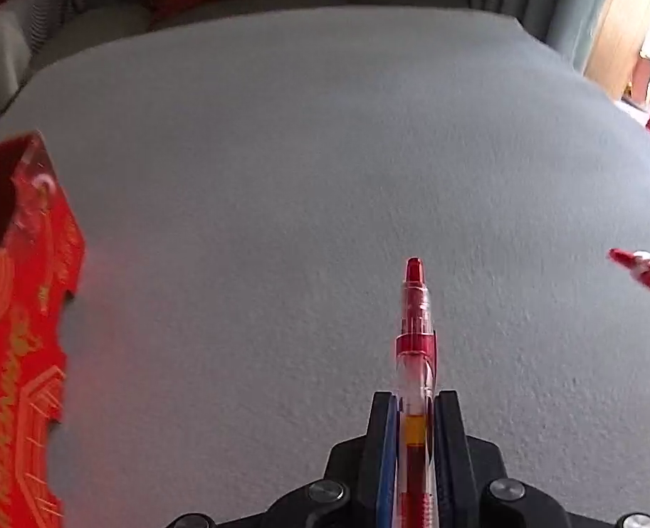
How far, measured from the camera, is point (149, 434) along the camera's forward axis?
0.179m

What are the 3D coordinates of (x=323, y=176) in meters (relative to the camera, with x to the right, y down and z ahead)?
(-0.002, -0.059, 0.292)

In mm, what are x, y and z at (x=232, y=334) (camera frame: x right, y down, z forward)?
(-47, 34, 214)

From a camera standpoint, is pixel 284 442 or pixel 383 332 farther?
pixel 383 332

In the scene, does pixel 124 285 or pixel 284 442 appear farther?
pixel 124 285

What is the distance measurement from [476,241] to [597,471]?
0.150 meters

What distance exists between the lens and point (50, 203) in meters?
0.201

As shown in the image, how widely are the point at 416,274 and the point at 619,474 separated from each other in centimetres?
14.3

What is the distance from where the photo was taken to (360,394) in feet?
0.626

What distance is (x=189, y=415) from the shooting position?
18.5 cm

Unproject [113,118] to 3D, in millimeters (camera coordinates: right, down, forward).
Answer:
(-203, -136, 361)

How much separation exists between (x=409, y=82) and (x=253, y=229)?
9.32 inches

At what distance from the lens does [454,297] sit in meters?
0.225

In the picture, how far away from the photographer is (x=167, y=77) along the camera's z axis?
0.408 metres

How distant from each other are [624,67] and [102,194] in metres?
2.168

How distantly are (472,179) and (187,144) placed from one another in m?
0.217

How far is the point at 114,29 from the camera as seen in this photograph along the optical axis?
76.7cm

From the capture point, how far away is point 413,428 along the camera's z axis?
106 millimetres

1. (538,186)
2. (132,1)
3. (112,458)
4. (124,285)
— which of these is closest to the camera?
(112,458)

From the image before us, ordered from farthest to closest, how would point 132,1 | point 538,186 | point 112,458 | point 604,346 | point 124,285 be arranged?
1. point 132,1
2. point 538,186
3. point 124,285
4. point 604,346
5. point 112,458

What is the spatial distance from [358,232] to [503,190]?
4.43 inches

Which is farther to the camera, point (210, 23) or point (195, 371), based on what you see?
point (210, 23)

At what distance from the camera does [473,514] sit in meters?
0.067
